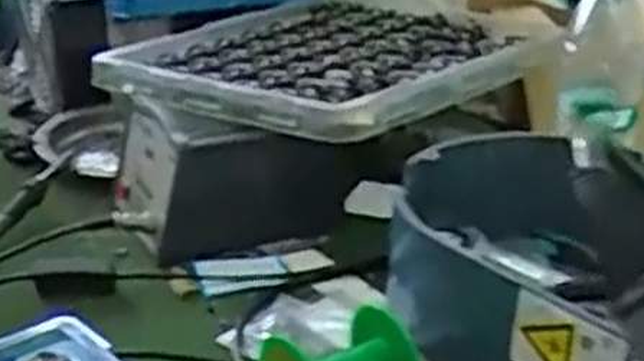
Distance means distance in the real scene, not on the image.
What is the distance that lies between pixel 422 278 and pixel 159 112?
25.3cm

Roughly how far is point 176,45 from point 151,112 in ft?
0.491

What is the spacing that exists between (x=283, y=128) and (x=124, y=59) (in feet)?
0.568

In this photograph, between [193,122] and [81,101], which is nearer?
[193,122]

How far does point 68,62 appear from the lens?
1048mm

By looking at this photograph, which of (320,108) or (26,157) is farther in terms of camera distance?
(26,157)

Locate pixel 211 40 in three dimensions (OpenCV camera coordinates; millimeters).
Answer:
(-104, -131, 997)

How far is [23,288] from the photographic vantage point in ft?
2.498

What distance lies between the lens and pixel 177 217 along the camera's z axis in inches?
31.95

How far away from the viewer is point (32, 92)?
1.123m

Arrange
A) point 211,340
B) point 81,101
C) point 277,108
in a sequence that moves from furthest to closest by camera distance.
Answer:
1. point 81,101
2. point 277,108
3. point 211,340

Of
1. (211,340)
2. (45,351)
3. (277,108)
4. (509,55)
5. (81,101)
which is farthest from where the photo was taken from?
(81,101)

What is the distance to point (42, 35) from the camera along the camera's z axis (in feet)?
3.461

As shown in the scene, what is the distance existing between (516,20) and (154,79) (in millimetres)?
409

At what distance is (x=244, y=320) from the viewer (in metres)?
0.731

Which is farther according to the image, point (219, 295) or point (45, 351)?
point (219, 295)

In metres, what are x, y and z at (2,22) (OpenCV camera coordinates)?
(-0.380, -0.189, 1.249)

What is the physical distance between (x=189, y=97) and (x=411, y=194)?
21.2 cm

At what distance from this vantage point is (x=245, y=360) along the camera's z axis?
682 millimetres

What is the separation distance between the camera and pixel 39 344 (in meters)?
0.652

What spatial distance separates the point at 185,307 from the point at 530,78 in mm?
417

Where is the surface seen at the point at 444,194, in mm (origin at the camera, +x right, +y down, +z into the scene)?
(87, 10, 765)

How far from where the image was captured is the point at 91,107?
3.405ft
